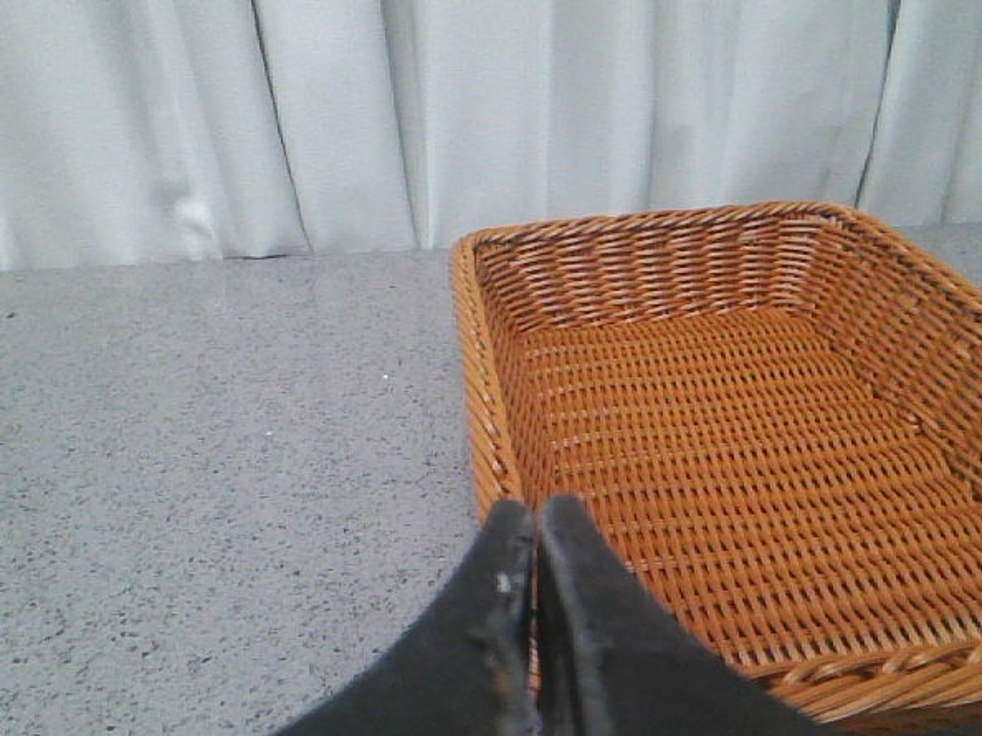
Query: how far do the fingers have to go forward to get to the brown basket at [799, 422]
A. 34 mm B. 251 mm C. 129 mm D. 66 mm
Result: B
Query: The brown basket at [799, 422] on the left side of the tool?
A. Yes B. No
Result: B
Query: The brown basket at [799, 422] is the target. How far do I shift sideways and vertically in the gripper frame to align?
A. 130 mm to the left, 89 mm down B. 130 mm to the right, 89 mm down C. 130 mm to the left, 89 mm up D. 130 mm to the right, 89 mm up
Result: B
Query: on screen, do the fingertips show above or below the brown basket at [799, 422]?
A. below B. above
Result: A
